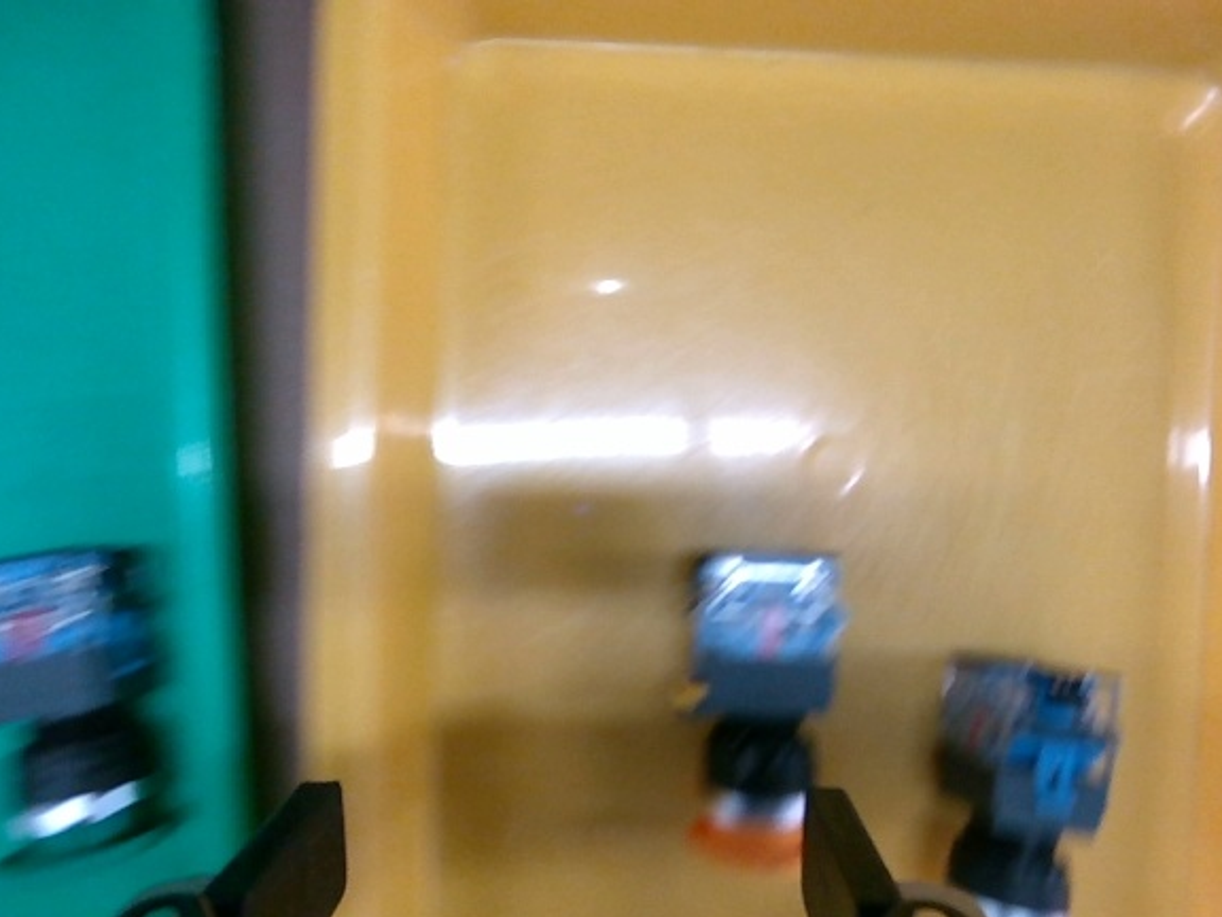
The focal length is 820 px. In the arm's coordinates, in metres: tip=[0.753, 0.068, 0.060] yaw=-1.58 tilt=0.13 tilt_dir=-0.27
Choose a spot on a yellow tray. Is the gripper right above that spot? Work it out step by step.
Yellow tray: pixel (802, 255)
Spot straight below the gripper: (587, 731)
Error right in the picture ~ 0.061 m
Error up in the picture ~ 0.131 m
Picture right, in the arm's axes = (cos(yaw), sin(yaw)) = (cos(-1.58), sin(-1.58)) = (-0.009, -1.000)
Picture up, in the arm's axes = (-sin(yaw), cos(yaw)) = (1.000, -0.009)
Move = error right * picture right + error up * picture up = 0.061 * (-0.009, -1.000) + 0.131 * (1.000, -0.009) = (0.130, -0.062) m
New position = tip + move = (0.753, 0.068) + (0.130, -0.062) = (0.883, 0.006) m
Distance to move = sqrt(0.130**2 + (-0.062)**2) = 0.144 m
Lined up (within 0.02 m)? 0.144 >= 0.02, so no
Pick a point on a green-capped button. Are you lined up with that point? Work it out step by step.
Green-capped button: pixel (60, 680)
Spot straight below the gripper: (587, 731)
Error right in the picture ~ -0.124 m
Error up in the picture ~ 0.023 m
Picture right, in the arm's axes = (cos(yaw), sin(yaw)) = (cos(-1.58), sin(-1.58)) = (-0.009, -1.000)
Picture up, in the arm's axes = (-sin(yaw), cos(yaw)) = (1.000, -0.009)
Move = error right * picture right + error up * picture up = -0.124 * (-0.009, -1.000) + 0.023 * (1.000, -0.009) = (0.024, 0.124) m
New position = tip + move = (0.753, 0.068) + (0.024, 0.124) = (0.777, 0.192) m
Distance to move = sqrt(0.024**2 + 0.124**2) = 0.126 m
Lined up (within 0.02 m)? 0.126 >= 0.02, so no
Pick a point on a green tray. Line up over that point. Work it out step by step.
Green tray: pixel (81, 255)
Spot straight below the gripper: (587, 731)
Error right in the picture ~ -0.133 m
Error up in the picture ~ 0.131 m
Picture right, in the arm's axes = (cos(yaw), sin(yaw)) = (cos(-1.58), sin(-1.58)) = (-0.009, -1.000)
Picture up, in the arm's axes = (-sin(yaw), cos(yaw)) = (1.000, -0.009)
Move = error right * picture right + error up * picture up = -0.133 * (-0.009, -1.000) + 0.131 * (1.000, -0.009) = (0.132, 0.132) m
New position = tip + move = (0.753, 0.068) + (0.132, 0.132) = (0.885, 0.200) m
Distance to move = sqrt(0.132**2 + 0.132**2) = 0.187 m
Already lined up (within 0.02 m)? 0.187 >= 0.02, so no
